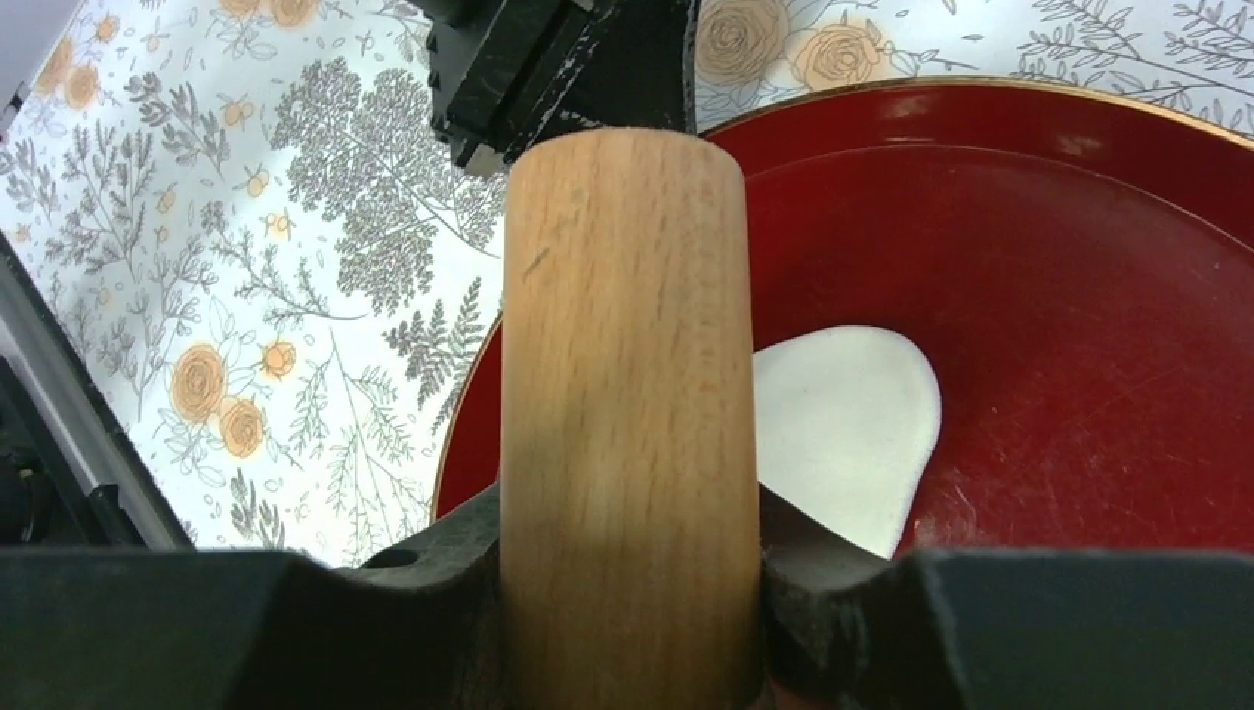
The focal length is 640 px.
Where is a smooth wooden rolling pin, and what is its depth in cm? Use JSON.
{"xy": [629, 477], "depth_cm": 7.8}
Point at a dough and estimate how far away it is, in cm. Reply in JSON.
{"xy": [846, 391], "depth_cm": 20.2}
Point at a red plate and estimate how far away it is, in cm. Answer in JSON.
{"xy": [1012, 221], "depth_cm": 19.8}
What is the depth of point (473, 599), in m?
0.056
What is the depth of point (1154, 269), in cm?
18.4
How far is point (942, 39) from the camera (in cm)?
21.5
